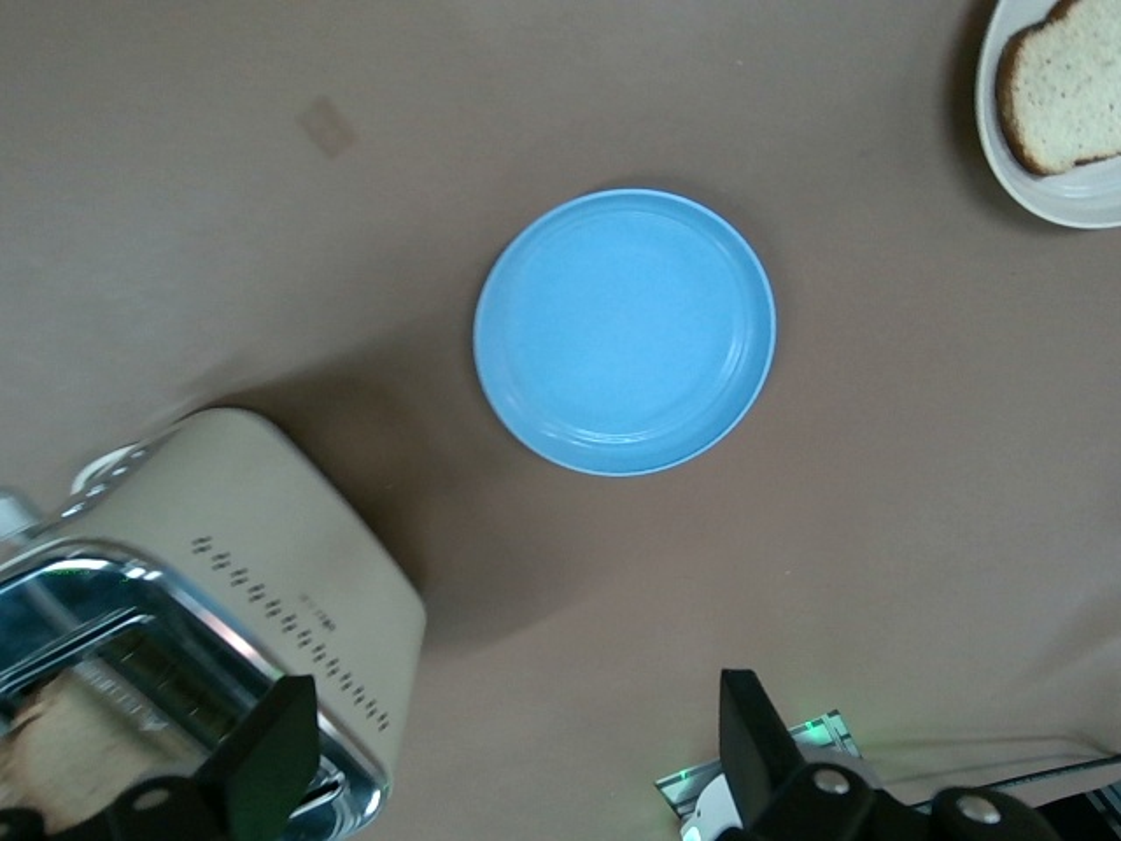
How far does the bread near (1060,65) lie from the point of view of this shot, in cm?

approximately 39.3 centimeters

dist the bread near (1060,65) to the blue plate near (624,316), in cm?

approximately 29.1 centimeters

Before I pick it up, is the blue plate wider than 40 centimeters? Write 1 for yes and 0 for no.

0

